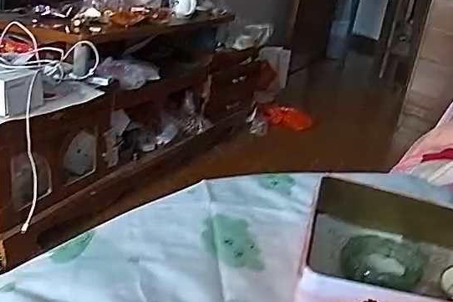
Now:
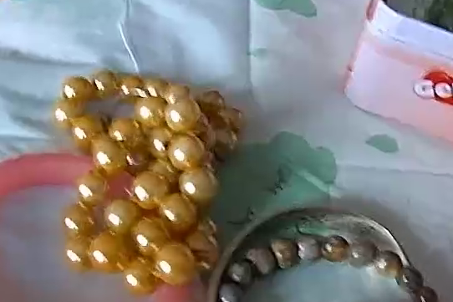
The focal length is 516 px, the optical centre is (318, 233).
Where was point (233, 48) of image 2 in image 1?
[214, 299]
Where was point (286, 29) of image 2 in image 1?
[245, 282]
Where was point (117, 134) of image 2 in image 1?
out of view
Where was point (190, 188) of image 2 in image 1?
out of view
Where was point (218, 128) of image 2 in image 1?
out of view
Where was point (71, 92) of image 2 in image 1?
out of view
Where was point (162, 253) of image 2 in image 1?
out of view
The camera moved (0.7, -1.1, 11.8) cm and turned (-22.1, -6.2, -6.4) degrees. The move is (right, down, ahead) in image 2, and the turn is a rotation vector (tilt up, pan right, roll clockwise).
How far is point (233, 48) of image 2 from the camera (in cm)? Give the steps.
Match in image 1: (214, 299)
Lens distortion: too large to triangulate
Depth by eye ≈ 21.1 cm
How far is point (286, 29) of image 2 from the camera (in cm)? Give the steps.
Match in image 1: (245, 282)
Lens distortion: too large to triangulate
Depth by eye ≈ 22.8 cm
